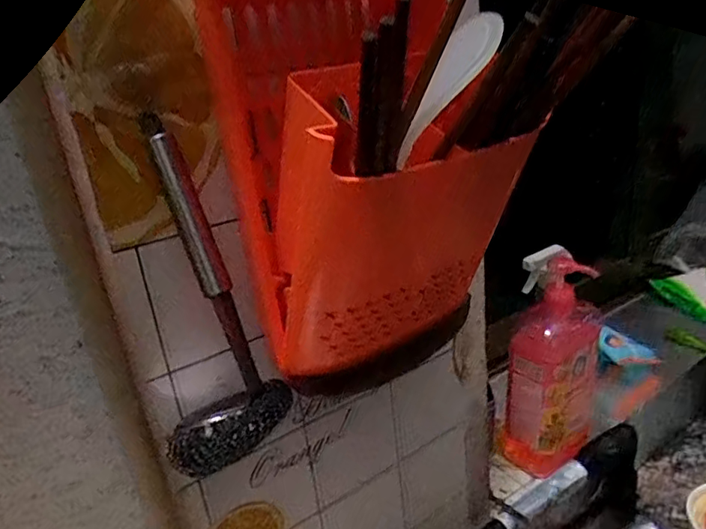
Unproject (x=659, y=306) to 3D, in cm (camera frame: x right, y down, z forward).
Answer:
(60.6, 8.2, 106.6)

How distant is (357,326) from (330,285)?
3.0 cm

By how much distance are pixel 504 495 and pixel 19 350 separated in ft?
1.905

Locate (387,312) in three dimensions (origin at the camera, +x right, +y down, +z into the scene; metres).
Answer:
(0.022, 0.030, 0.340)

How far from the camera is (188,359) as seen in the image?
1.219 feet

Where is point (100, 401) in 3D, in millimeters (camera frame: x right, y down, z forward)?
(-159, 86, 339)

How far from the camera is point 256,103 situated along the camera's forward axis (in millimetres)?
345

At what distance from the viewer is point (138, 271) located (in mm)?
339

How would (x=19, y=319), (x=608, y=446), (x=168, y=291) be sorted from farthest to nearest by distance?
(x=608, y=446)
(x=168, y=291)
(x=19, y=319)

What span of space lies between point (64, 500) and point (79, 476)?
0.056 ft

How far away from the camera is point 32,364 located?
31.5 cm

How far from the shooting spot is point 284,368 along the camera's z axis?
353mm

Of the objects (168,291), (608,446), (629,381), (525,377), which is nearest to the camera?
(168,291)

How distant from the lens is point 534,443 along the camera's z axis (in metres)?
0.682

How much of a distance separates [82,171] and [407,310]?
213 mm

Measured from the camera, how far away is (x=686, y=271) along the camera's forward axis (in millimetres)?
1109

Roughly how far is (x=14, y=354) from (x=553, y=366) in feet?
1.737

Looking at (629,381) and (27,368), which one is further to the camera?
(629,381)

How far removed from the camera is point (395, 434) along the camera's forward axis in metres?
0.505

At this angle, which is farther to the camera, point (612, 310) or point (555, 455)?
point (612, 310)

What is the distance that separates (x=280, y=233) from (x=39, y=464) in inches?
8.05

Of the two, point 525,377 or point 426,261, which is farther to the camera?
point 525,377

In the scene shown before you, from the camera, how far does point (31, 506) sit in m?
0.333
